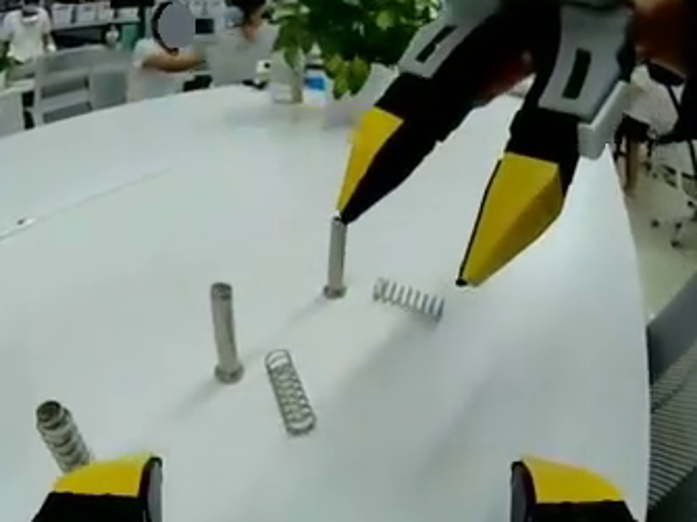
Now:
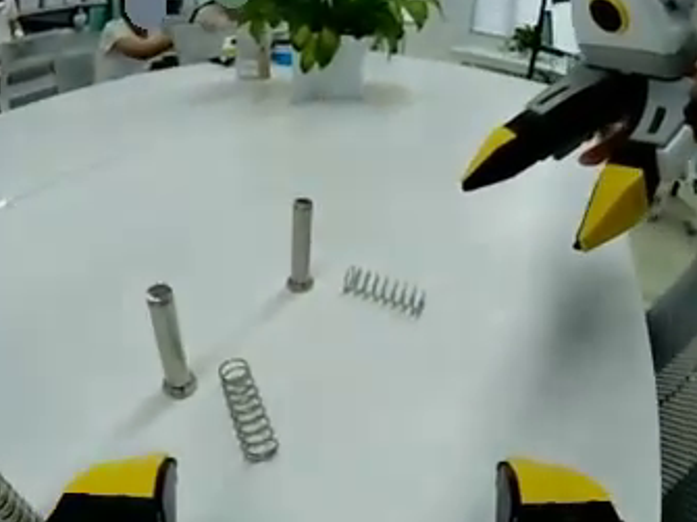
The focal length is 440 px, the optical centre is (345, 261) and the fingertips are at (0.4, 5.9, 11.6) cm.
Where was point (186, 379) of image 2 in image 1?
[236, 367]
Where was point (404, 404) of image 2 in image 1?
[425, 396]
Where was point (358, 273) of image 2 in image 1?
[386, 284]
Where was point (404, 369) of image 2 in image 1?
[426, 367]
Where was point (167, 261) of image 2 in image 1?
[212, 268]
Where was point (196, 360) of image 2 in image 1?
[244, 352]
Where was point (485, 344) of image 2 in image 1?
[498, 348]
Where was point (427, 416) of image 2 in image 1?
[445, 408]
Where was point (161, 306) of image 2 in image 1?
[222, 300]
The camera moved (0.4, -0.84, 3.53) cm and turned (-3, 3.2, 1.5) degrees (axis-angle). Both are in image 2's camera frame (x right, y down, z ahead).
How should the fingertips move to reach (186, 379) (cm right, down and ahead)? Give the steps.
Same point in image 1: (236, 367)
Lens distortion: too large to triangulate
Depth by eye ≈ 19.5 cm
Right of the camera ≈ -7.6 cm
Down from the camera ≈ 5.6 cm
Offset = (right, down, depth) - fingertips = (-7.6, 5.6, 19.5) - (0.4, 5.9, 11.6) = (-8.0, -0.3, 7.9) cm
Between the fingers? no
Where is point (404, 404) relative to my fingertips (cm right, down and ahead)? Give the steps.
Same point in image 1: (425, 396)
Lens distortion: small
Corrected for the turn = (425, 396) rotated by (3, -3.2, -1.5) degrees = (402, 368)
Disparity in y = 368 - 404 = -36 px
Pixels from centre = 368 - 261 = 107 px
Depth = (focal length · move down - pixels from centre · move ahead) / disparity = (440 · (-0.84) - 107 · 3.53) / (-36) = (-369.6 - 377.71) / (-36) = -747.31 / (-36) = 20.8 cm
Right of the camera ≈ 2.9 cm
Down from the camera ≈ 7.1 cm
Offset = (right, down, depth) - fingertips = (2.9, 7.1, 20.8) - (0.4, 5.9, 11.6) = (2.5, 1.2, 9.2) cm
Between the fingers? no
